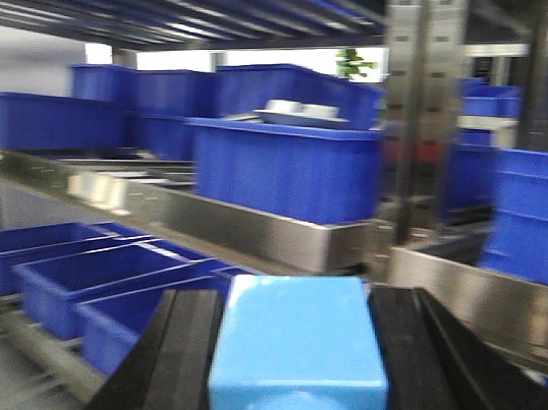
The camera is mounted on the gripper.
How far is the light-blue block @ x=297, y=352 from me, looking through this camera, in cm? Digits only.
9.4
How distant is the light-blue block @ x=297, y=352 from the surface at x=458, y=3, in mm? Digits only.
721
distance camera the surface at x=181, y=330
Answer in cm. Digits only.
10.2
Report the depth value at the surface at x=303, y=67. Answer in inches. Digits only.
55.2
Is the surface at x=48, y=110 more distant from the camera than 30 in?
Yes
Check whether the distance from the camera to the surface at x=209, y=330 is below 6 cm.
No
